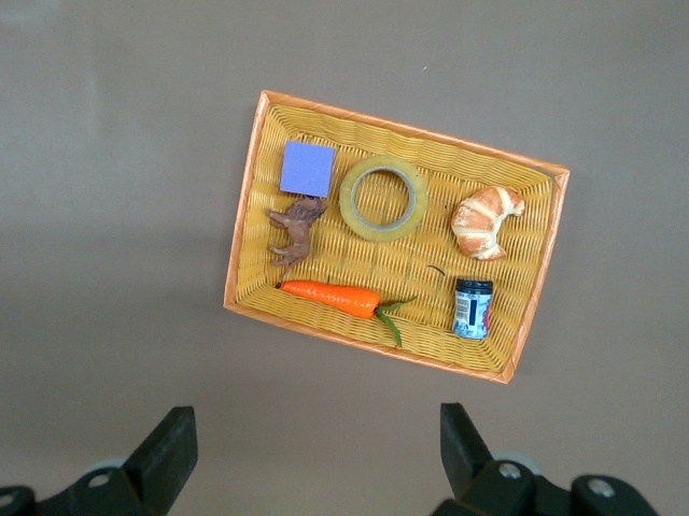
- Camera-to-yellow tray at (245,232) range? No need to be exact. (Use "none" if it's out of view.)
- Approx. 21 in
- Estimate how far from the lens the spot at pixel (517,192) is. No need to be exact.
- Approx. 22 in
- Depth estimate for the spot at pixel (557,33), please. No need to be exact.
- Approx. 21 in
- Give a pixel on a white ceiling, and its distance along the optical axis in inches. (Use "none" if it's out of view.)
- none
